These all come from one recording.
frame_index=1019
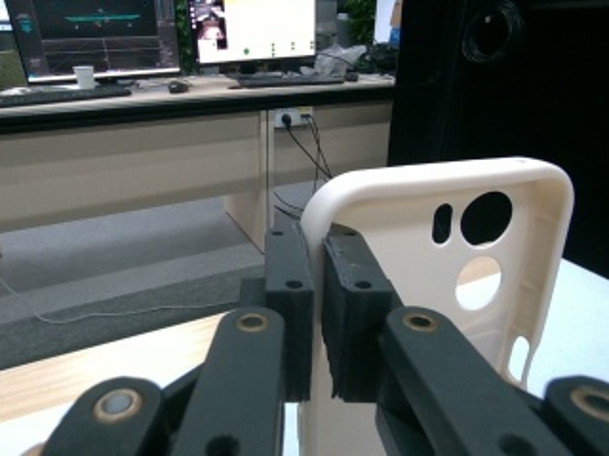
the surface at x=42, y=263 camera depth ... 1.8 m.
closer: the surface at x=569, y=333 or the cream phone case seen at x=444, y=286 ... The cream phone case seen at x=444, y=286.
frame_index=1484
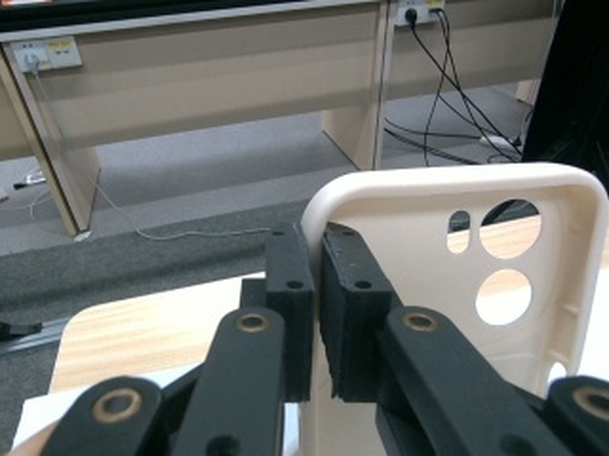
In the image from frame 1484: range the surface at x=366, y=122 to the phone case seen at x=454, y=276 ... 1.6 m.
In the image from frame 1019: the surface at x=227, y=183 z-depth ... 1.7 m.
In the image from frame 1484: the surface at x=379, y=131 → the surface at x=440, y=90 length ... 0.3 m.
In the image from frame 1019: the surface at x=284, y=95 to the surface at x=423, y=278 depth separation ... 1.0 m.
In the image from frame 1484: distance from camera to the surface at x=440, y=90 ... 1.6 m.
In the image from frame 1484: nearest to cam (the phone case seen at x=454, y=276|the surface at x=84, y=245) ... The phone case seen at x=454, y=276.
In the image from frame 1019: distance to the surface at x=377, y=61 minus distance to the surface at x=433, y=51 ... 0.7 m.
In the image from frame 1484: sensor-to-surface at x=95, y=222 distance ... 1.6 m.
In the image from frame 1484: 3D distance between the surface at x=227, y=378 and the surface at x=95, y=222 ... 1.7 m.
